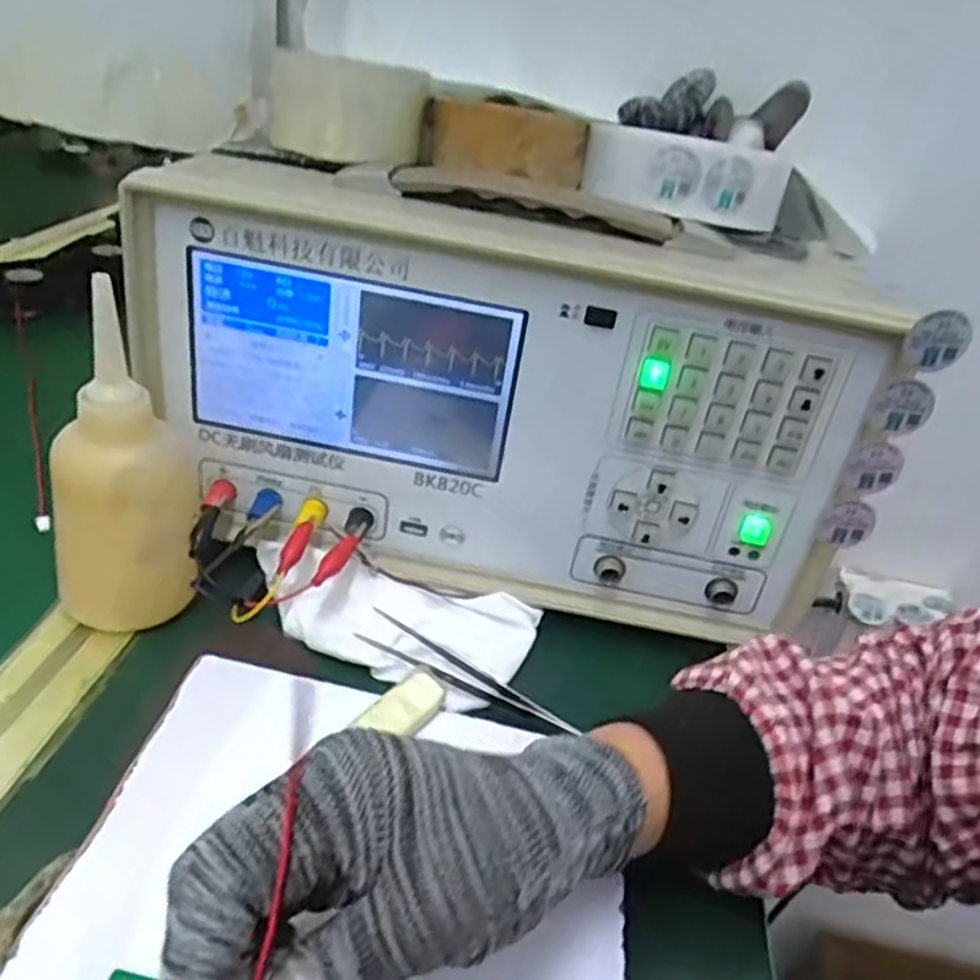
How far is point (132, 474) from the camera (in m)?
0.347
